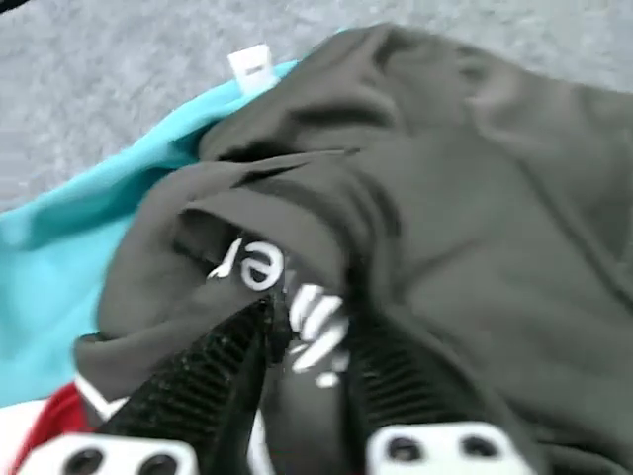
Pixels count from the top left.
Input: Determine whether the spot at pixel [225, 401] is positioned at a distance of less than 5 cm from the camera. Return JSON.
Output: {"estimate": false}
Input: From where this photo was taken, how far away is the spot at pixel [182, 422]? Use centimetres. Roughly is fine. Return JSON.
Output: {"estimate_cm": 9}
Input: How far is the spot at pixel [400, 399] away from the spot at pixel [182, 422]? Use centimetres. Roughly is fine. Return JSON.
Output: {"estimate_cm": 4}
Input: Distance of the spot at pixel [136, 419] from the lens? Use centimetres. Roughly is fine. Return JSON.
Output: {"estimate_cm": 8}
